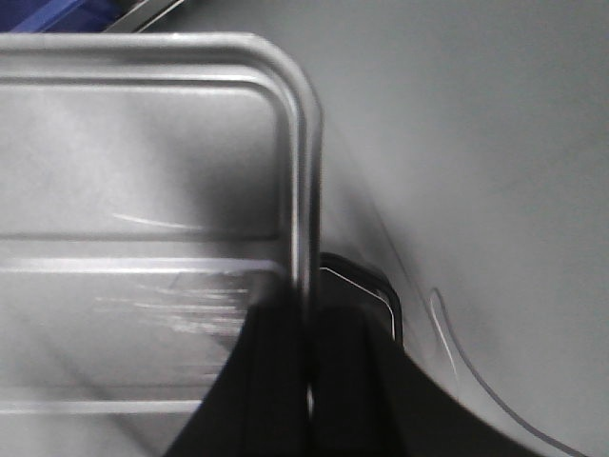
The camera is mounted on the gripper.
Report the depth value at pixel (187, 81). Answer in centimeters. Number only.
11.4

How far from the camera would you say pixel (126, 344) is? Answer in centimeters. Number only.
14.6

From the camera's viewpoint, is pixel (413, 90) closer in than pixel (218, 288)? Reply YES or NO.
NO

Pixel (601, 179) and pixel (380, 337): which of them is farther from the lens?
pixel (601, 179)

